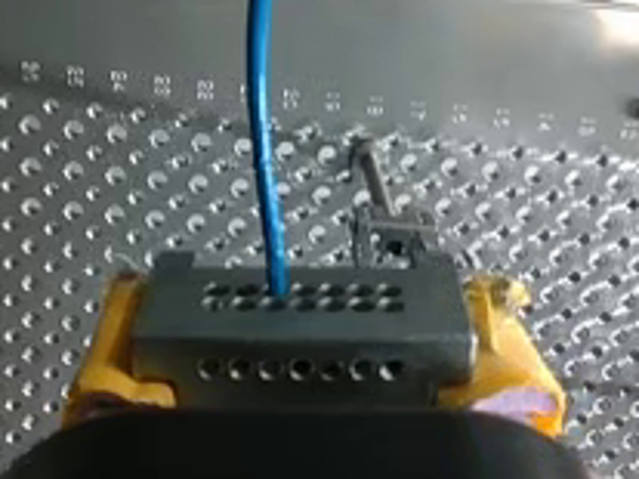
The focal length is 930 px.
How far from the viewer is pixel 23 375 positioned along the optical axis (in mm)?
507

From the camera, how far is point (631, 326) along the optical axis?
19.62 inches

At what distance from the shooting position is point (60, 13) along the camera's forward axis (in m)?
0.444

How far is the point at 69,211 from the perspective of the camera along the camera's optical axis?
477 mm

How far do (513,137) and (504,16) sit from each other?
0.058m

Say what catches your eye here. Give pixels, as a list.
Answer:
- connector (297,322)

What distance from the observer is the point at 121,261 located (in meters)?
0.485

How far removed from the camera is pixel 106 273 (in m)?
0.487

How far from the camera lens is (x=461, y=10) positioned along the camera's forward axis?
1.455 feet

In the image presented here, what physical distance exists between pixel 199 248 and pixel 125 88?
0.293ft

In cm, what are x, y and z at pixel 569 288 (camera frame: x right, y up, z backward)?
(13.2, -2.6, -49.2)

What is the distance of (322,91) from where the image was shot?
0.456 metres

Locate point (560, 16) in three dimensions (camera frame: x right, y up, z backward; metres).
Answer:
(0.113, 0.105, -0.444)

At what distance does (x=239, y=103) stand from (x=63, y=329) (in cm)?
15.7

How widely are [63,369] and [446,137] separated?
9.47 inches
